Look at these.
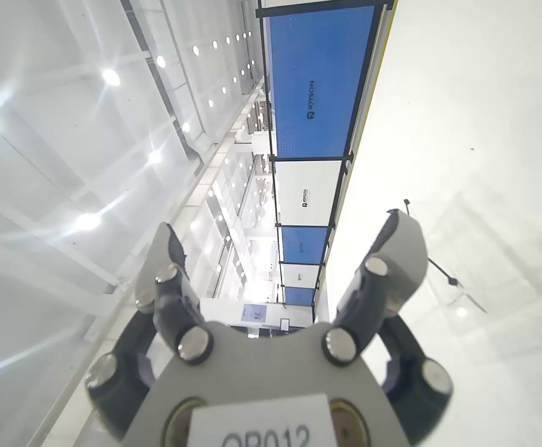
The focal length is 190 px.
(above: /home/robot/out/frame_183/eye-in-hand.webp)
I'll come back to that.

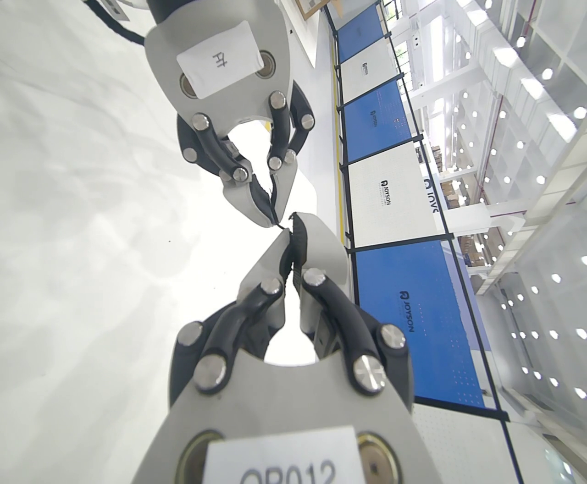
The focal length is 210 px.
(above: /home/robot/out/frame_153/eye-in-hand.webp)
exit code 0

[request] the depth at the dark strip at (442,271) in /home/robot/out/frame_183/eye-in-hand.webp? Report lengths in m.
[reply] 0.20 m
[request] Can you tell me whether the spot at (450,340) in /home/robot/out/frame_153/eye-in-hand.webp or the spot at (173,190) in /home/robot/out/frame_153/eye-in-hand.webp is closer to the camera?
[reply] the spot at (173,190) in /home/robot/out/frame_153/eye-in-hand.webp
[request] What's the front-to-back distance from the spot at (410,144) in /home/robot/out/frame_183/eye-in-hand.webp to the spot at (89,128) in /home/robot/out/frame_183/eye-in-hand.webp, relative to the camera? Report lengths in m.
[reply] 2.19 m
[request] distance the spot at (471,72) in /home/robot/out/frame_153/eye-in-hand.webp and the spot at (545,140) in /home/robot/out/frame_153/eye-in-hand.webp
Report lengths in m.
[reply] 1.95 m
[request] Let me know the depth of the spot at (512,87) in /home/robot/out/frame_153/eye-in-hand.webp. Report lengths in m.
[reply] 2.93 m
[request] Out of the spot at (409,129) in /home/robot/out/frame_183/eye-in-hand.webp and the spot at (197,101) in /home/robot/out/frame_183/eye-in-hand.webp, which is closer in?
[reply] the spot at (409,129) in /home/robot/out/frame_183/eye-in-hand.webp
